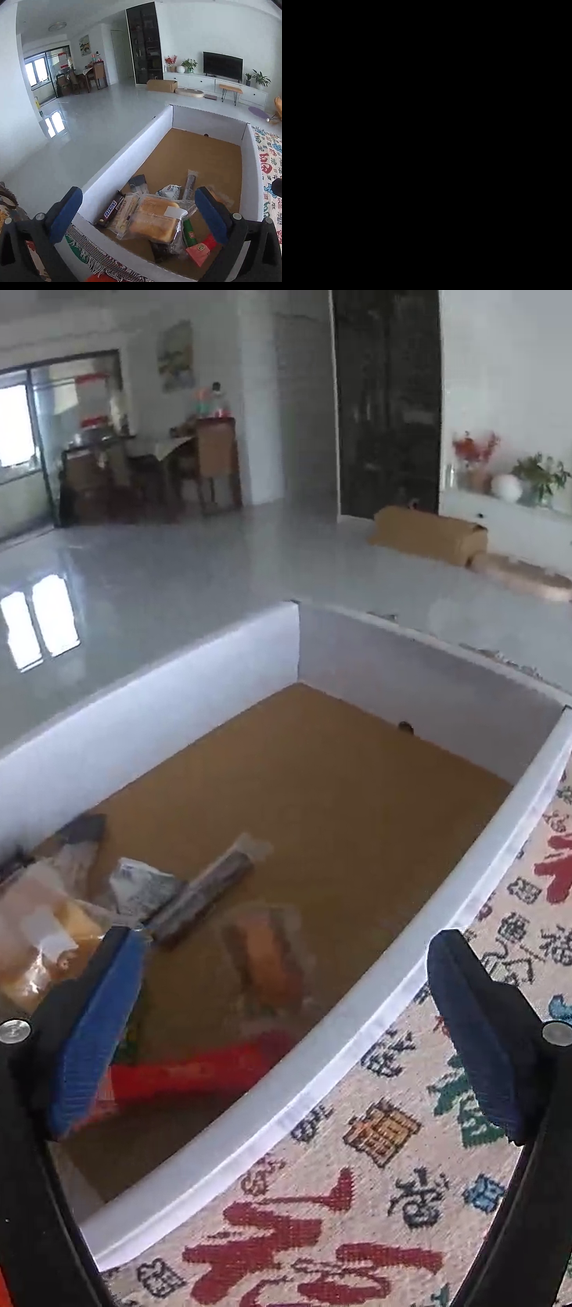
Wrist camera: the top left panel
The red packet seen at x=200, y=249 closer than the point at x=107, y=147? Yes
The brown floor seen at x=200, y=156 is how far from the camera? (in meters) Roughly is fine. 0.38 m from the camera.
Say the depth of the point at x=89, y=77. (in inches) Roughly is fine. 139 in from the camera.
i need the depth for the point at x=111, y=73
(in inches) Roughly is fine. Looks like 149 in.
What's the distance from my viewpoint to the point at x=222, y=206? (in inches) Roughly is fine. Approximately 3 in.
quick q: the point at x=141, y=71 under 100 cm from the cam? No
